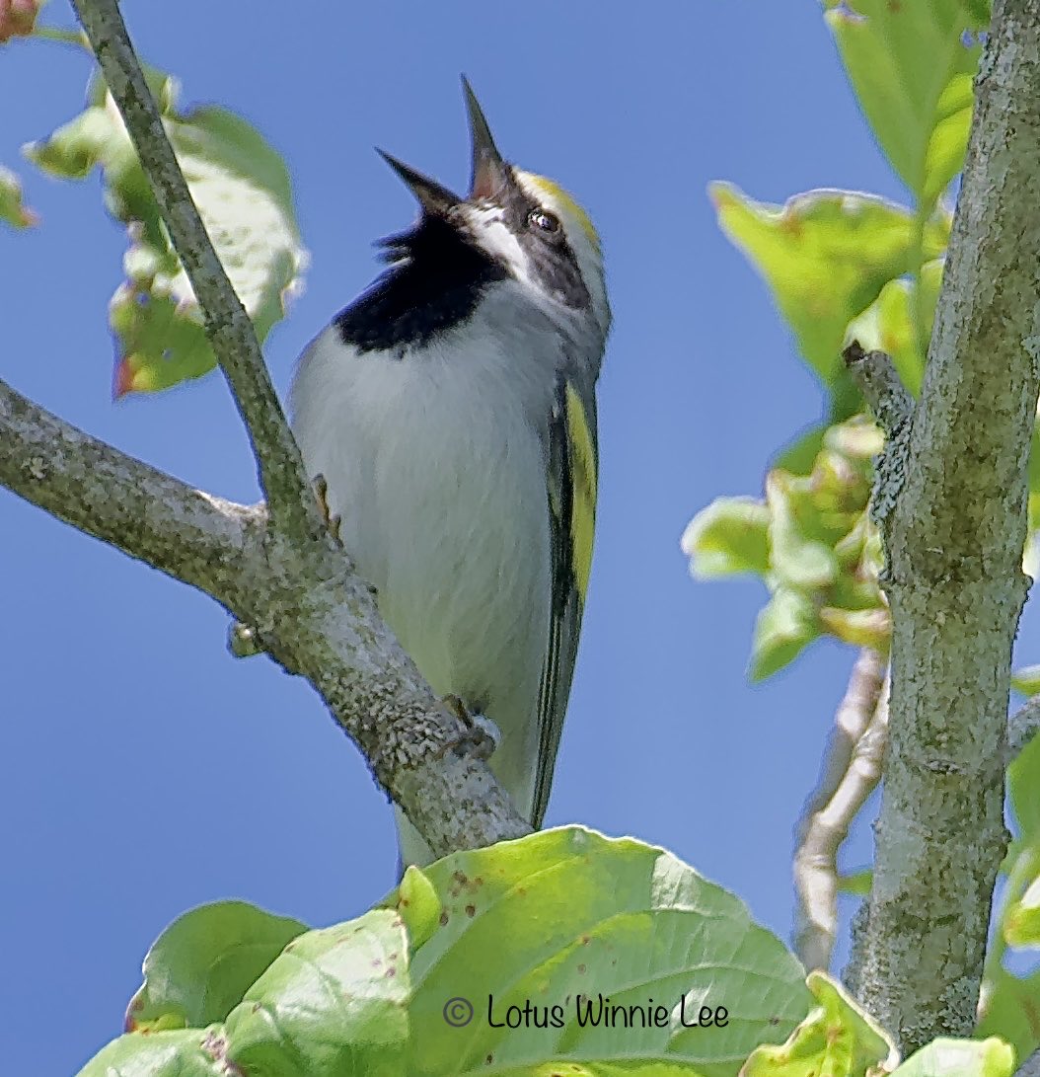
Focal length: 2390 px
The bird less wide than 30 millimeters? True or false?
false
What's the camera depth reading for the bird in mm?
343
